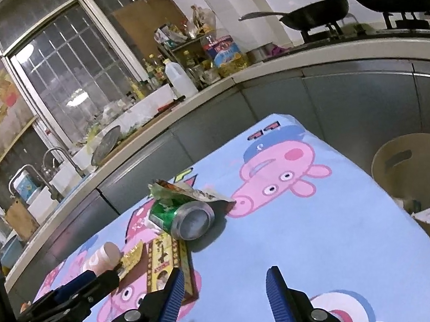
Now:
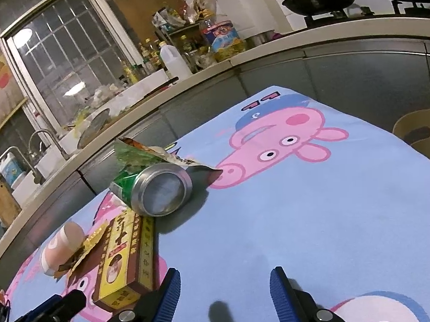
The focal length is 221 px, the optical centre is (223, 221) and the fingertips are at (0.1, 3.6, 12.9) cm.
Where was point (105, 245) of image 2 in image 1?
[148, 263]
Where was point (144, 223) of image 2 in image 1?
[180, 245]
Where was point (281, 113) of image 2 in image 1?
[280, 147]
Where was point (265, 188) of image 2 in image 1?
[268, 219]
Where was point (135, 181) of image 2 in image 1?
[174, 216]
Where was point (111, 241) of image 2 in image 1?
[154, 260]
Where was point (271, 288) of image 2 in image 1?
[267, 289]
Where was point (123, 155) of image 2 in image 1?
[157, 193]
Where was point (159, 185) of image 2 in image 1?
[192, 218]
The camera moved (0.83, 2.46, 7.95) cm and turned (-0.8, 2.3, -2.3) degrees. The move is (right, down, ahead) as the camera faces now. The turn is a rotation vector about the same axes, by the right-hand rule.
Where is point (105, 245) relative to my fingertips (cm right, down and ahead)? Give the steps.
Match in image 1: (148, 263)
Lens distortion: too large to triangulate
Estimated depth ≈ 21.3 cm
Right of the camera ≈ -12.8 cm
Down from the camera ≈ 2.6 cm
From the fingertips = (right, down, depth) − fingertips = (-12.8, 2.6, 21.3) − (0.1, 3.6, 12.9) = (-12.9, -1.0, 8.4) cm
Is that point where the fingertips would close? no
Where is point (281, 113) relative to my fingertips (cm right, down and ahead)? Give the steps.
Match in image 1: (280, 147)
Lens distortion: too large to triangulate
Estimated depth ≈ 28.7 cm
Right of the camera ≈ 8.4 cm
Down from the camera ≈ -15.8 cm
From the fingertips = (right, down, depth) − fingertips = (8.4, -15.8, 28.7) − (0.1, 3.6, 12.9) = (8.3, -19.4, 15.8) cm
Is that point where the fingertips would close? no
